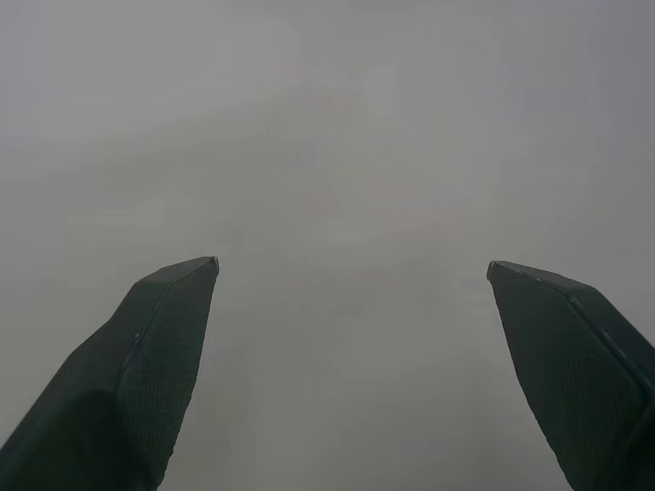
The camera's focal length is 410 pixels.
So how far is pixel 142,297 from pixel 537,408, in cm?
7.6
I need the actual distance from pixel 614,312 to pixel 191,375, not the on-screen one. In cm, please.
7.9
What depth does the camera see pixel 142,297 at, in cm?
6.9
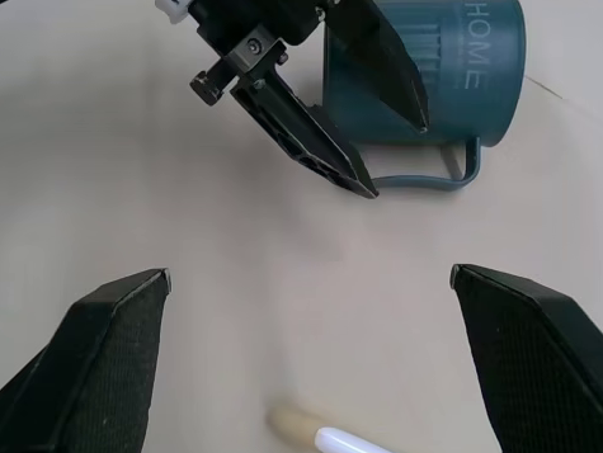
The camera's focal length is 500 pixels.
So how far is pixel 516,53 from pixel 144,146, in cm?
19.6
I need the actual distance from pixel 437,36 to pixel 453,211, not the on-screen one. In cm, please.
8.9
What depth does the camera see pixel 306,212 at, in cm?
26.3
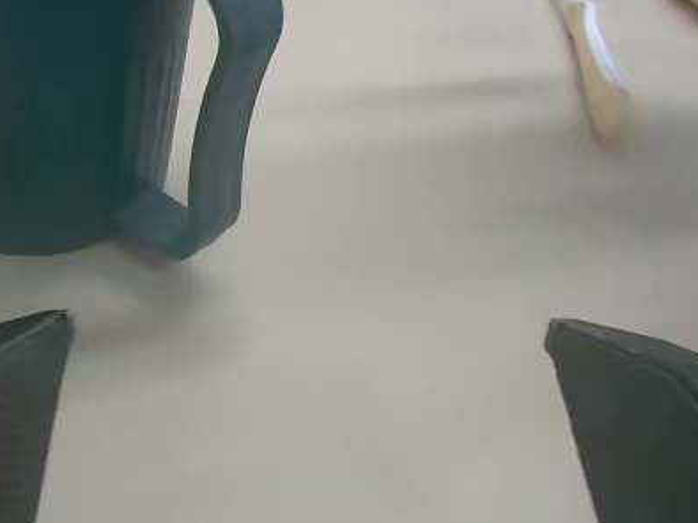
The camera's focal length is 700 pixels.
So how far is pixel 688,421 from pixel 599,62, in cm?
25.9
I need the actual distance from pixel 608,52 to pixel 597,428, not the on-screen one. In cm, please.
27.9
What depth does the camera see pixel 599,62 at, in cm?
30.3
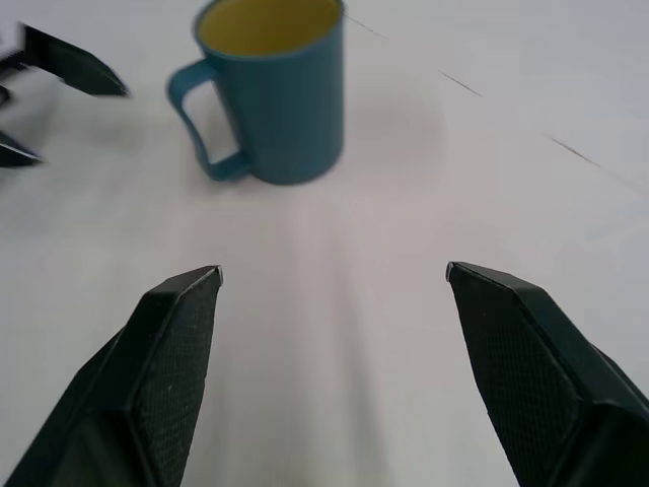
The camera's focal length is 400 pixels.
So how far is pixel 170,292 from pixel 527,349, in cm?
6.5
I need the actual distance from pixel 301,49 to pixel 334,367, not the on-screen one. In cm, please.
15.1
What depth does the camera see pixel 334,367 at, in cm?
19.4
